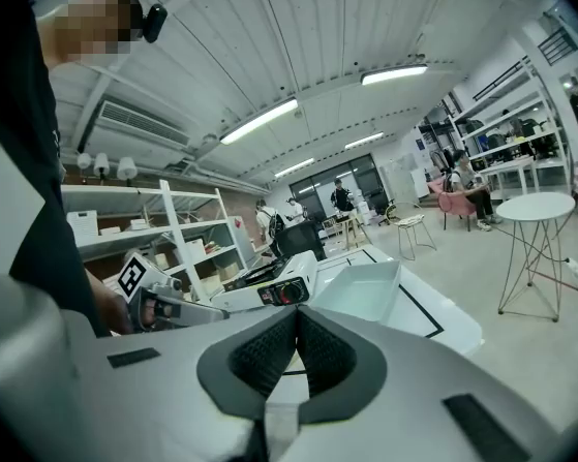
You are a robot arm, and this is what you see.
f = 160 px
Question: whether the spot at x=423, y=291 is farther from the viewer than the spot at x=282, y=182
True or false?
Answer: False.

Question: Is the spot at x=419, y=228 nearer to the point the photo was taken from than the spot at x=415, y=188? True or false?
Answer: True.

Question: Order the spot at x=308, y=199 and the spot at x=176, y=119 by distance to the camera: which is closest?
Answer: The spot at x=176, y=119.

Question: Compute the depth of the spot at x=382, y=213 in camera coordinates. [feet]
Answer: 14.0 feet.

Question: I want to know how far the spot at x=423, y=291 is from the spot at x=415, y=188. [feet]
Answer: 18.3 feet.

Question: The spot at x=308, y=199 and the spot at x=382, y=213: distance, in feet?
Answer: 7.6 feet.

